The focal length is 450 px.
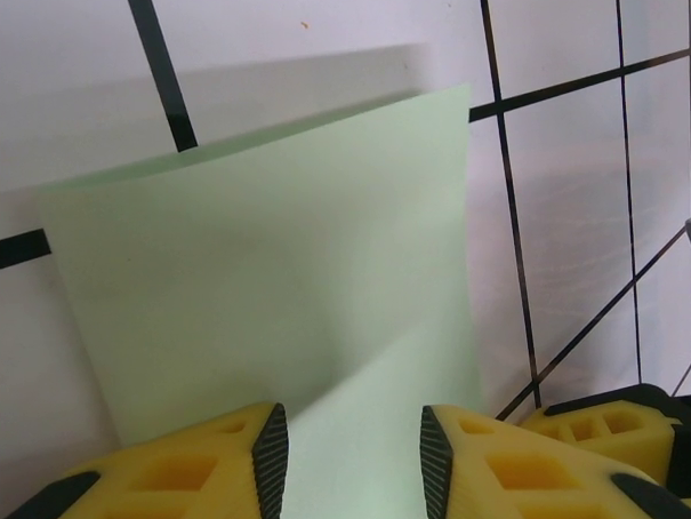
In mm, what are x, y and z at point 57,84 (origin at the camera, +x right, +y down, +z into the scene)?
(-43, -26, 68)

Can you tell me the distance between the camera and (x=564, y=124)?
6.59 inches

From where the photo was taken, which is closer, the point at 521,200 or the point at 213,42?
the point at 213,42

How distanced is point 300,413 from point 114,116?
6.9 centimetres

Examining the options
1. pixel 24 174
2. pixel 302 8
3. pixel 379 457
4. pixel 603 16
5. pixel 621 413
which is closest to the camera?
pixel 24 174

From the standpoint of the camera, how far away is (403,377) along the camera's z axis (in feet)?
0.397

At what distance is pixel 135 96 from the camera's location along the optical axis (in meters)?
0.075

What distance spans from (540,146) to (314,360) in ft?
0.369

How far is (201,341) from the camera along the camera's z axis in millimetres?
85

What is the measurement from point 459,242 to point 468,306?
0.067 feet

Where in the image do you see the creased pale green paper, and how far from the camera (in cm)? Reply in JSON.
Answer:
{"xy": [270, 270], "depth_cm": 9.3}

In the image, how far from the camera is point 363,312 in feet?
0.361

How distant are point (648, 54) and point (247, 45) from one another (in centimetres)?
21.6

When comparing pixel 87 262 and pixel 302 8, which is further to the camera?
pixel 302 8

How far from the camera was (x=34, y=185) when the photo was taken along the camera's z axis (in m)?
0.067

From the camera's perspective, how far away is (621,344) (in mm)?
220

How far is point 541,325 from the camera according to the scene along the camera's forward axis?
0.167m

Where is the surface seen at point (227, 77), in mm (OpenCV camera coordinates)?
(-22, -34, 84)
